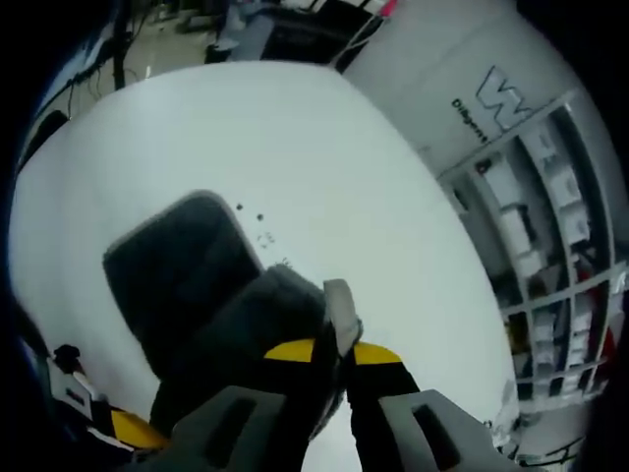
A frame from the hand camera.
The range from the camera to point (377,277) is 337 mm.
In the depth comparison of point (407,304) and point (455,232), the closer one is point (407,304).
Seen from the camera, point (471,186) lies at a depth of 1770 mm.
Along the camera's viewing axis, point (334,163) is 383 mm out.
Between point (169,125) and point (366,116), the one closer to the camera is point (169,125).
The Euclidean distance from point (455,232) to point (334,163) measures 430 mm.
